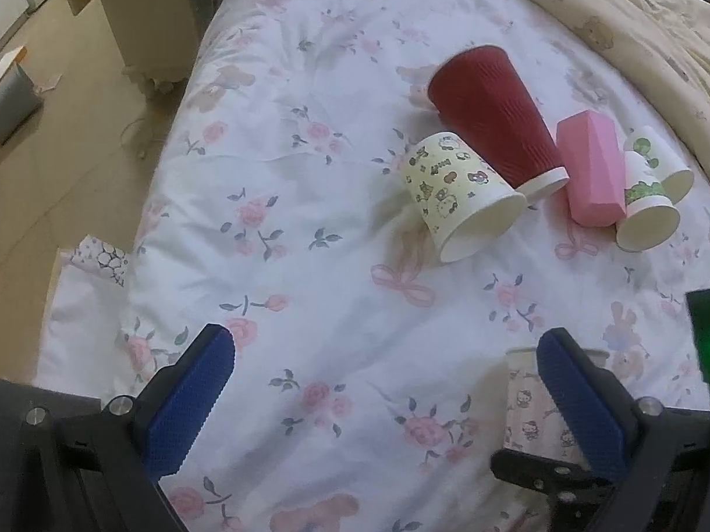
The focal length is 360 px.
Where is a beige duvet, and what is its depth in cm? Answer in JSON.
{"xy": [645, 5], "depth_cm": 55.5}
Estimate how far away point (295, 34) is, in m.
0.349
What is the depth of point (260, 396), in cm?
18.0
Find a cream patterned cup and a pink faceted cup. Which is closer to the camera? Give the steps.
Cream patterned cup: pixel (461, 197), depth ≈ 21.4 cm
Pink faceted cup: pixel (592, 168), depth ≈ 27.3 cm
Depths: 21.4 < 27.3
Closer: cream patterned cup
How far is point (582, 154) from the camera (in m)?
0.284
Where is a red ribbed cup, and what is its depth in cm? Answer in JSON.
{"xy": [493, 121], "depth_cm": 26.3}
